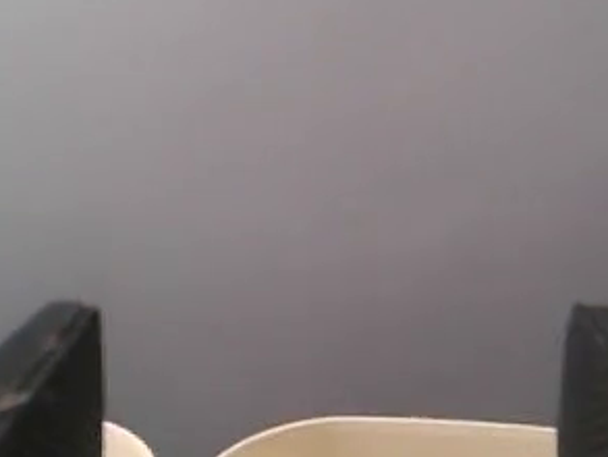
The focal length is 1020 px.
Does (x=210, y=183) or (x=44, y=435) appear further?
(x=210, y=183)

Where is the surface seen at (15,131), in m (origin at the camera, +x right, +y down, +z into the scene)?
(-0.206, -0.070, 0.738)

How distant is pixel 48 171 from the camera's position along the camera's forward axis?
0.744 meters

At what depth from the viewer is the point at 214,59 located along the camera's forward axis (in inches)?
26.76

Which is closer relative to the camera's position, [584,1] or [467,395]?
[584,1]

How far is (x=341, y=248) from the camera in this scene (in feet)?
2.332

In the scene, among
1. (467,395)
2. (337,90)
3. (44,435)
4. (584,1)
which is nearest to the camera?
(44,435)

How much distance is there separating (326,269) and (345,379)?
8.4 centimetres

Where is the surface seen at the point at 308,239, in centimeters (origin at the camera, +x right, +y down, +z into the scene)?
(0.3, 0.8, 71.4)

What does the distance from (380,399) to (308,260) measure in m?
0.114

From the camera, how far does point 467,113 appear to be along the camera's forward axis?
2.135 feet

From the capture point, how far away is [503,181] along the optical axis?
26.12 inches

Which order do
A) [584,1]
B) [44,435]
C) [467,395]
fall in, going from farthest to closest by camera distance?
1. [467,395]
2. [584,1]
3. [44,435]

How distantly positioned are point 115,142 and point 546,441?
1.413ft

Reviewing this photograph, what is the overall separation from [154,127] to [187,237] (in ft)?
0.273

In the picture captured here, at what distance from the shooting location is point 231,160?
70.6 centimetres

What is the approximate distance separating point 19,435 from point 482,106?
0.578 meters

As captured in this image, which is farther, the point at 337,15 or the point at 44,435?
the point at 337,15

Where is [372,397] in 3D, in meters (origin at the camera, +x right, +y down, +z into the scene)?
(0.049, 0.119, 0.747)

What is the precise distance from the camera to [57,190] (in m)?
0.749

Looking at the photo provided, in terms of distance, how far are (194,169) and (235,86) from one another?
70mm

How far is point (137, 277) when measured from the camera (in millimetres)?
760

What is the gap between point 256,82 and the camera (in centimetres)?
67.8
